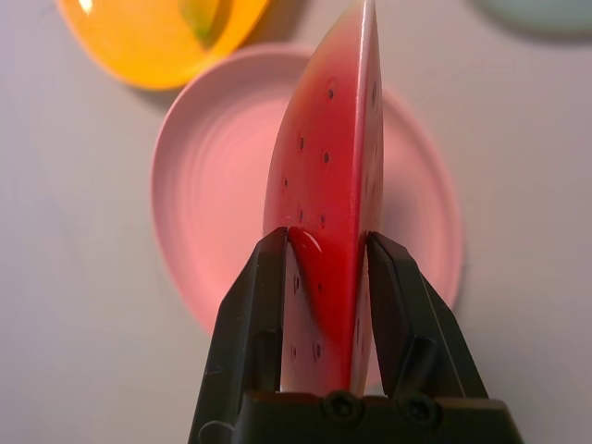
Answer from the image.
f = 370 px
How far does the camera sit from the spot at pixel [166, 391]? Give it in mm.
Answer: 351 mm
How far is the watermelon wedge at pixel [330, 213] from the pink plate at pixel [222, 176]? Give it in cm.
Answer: 14.5 cm
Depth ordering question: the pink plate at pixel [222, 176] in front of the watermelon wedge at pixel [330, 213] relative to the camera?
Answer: nope
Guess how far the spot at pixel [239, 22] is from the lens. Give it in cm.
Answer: 18.8 cm
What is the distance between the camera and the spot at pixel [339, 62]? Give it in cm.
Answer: 9.7 cm
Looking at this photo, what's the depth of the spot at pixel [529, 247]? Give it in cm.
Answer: 15.7 cm
